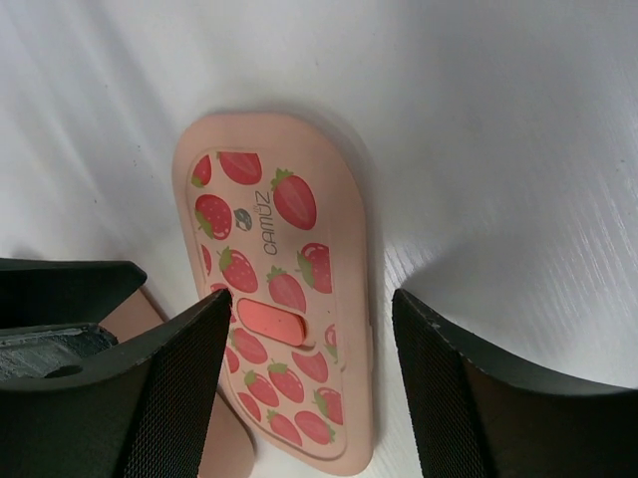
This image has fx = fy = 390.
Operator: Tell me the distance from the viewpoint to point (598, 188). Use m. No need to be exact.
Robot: 0.10
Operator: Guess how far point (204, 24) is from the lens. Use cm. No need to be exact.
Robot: 15
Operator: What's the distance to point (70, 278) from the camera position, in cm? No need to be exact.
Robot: 19
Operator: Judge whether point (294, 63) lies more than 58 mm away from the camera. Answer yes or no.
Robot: yes
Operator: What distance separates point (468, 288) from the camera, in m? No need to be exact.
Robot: 0.13
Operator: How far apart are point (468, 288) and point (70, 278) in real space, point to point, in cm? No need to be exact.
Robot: 18
